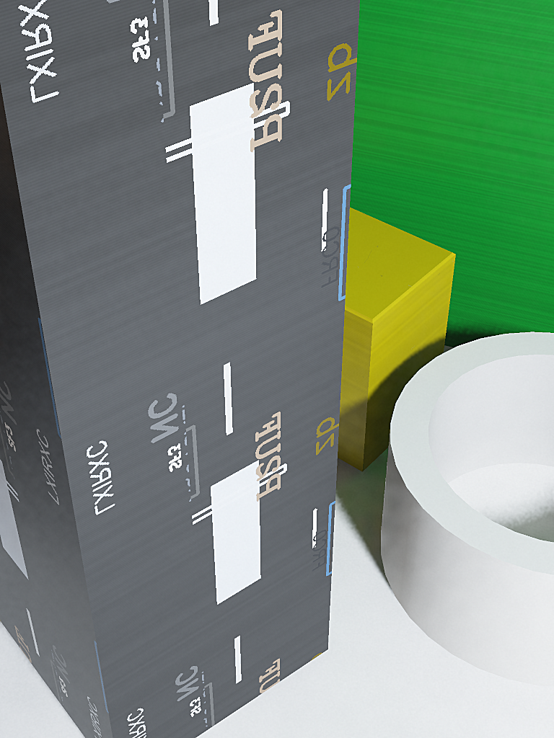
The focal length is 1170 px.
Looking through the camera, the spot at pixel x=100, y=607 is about 25.6 cm away.
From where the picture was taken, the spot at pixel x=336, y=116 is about 21.9 cm away.
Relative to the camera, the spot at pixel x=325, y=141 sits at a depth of 22.1 cm.
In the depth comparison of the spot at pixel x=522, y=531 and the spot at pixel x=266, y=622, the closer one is the spot at pixel x=266, y=622.
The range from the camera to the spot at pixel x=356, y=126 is 39.3 cm.
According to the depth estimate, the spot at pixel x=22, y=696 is 32.6 cm from the camera.
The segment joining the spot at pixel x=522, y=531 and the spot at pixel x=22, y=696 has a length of 16.0 cm.
